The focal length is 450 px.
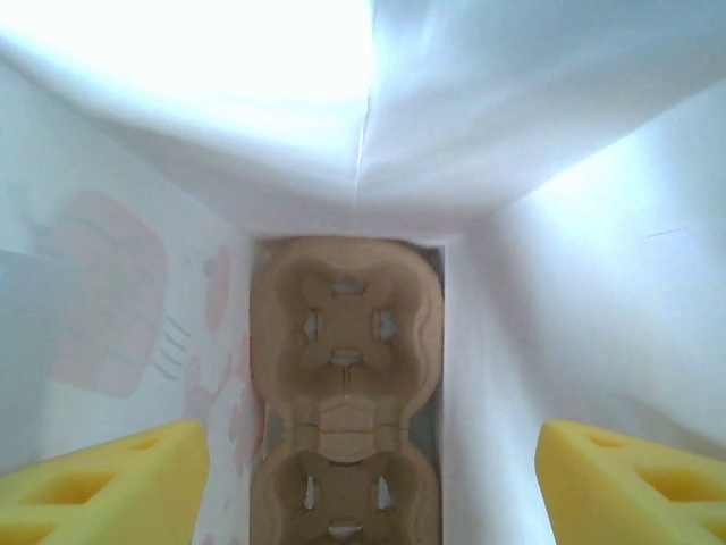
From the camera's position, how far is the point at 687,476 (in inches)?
2.73

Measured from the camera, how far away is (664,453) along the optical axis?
0.072m

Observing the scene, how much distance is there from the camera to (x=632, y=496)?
0.202 feet

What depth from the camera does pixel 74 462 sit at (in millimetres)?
72

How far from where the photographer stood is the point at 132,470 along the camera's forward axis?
6.9 centimetres

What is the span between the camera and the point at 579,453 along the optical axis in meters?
0.076

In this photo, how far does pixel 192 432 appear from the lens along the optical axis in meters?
0.086

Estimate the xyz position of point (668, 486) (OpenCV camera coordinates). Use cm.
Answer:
(4.9, 3.4, 7.1)

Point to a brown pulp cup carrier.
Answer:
[346,375]

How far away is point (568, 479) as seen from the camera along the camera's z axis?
7.9cm

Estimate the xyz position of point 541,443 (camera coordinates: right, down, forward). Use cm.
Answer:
(3.6, 3.4, 9.1)

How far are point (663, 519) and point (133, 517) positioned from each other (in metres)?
0.073
